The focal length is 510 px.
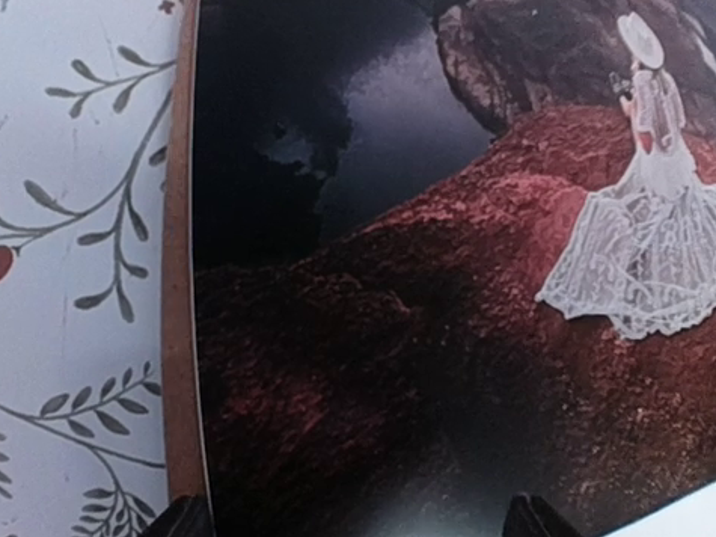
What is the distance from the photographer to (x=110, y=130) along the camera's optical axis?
101 mm

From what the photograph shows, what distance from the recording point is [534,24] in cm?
13.7

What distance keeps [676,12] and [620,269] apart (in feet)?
0.409

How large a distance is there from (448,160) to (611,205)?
57 mm

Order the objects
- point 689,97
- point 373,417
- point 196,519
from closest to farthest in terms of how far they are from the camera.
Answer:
1. point 196,519
2. point 373,417
3. point 689,97

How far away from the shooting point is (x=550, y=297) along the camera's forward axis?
12.9 centimetres

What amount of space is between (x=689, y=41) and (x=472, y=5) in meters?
0.114

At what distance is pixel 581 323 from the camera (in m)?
0.132

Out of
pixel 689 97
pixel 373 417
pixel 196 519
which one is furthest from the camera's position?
pixel 689 97

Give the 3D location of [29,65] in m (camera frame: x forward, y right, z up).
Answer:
(0.094, -0.075, 0.046)

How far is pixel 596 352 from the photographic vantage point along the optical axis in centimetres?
13.3

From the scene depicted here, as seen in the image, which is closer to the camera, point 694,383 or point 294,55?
point 294,55

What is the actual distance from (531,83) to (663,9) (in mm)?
98

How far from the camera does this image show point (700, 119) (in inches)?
6.44

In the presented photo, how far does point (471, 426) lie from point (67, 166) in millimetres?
110

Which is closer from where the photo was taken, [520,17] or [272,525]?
[272,525]

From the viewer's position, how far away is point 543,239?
0.130m

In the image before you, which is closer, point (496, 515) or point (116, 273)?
point (116, 273)

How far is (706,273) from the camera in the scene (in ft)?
0.508

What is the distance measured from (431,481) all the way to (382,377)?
29mm

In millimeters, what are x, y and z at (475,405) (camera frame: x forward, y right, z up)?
(119, 28, -33)

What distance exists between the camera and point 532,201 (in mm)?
130

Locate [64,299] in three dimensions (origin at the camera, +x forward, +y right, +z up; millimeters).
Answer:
(95, -61, -6)
